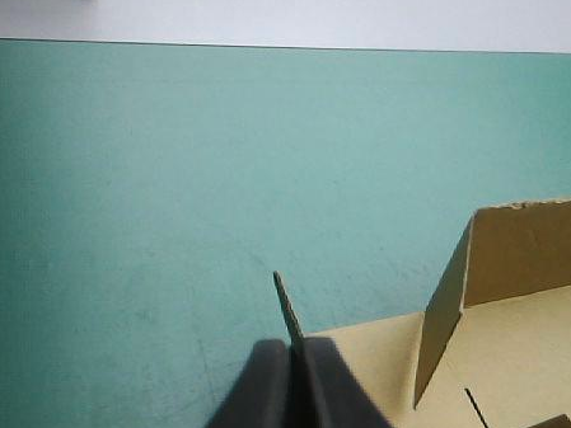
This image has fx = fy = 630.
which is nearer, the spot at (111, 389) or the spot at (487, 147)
the spot at (111, 389)
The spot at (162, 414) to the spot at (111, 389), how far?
3.5 cm
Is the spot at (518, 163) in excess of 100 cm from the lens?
no
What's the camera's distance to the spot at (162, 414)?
37.5 cm
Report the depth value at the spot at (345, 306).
45.6 cm
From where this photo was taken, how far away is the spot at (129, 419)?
36.9 cm
